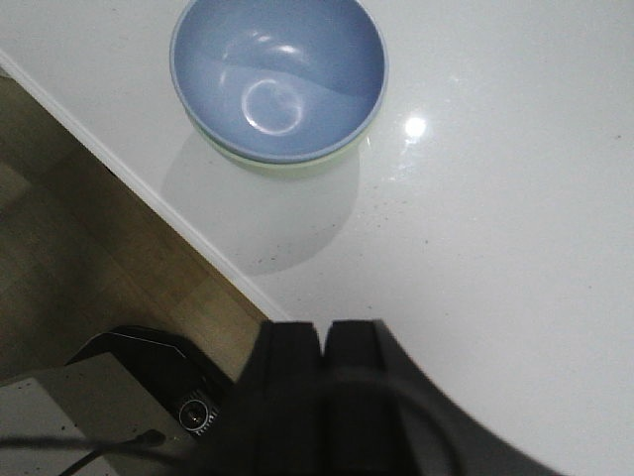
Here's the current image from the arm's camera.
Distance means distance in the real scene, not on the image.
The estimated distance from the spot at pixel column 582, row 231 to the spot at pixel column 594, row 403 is 4.4 inches.
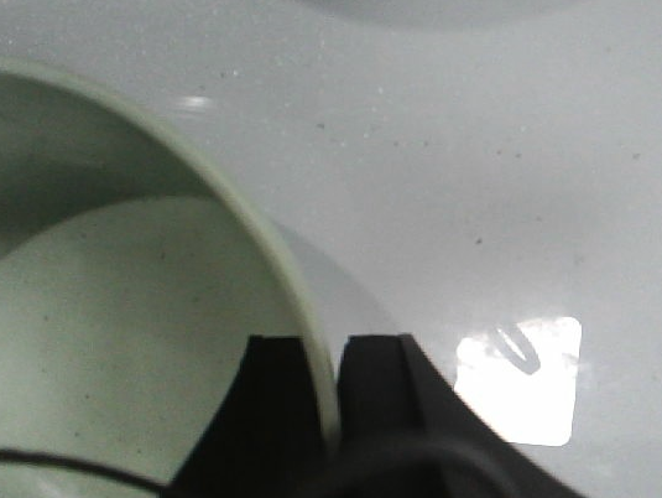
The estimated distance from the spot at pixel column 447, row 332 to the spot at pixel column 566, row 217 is 1.7 inches.
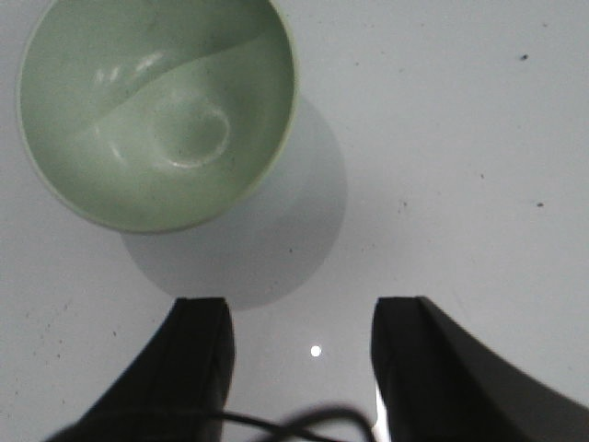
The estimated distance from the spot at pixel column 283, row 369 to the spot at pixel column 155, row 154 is 5.7 inches.
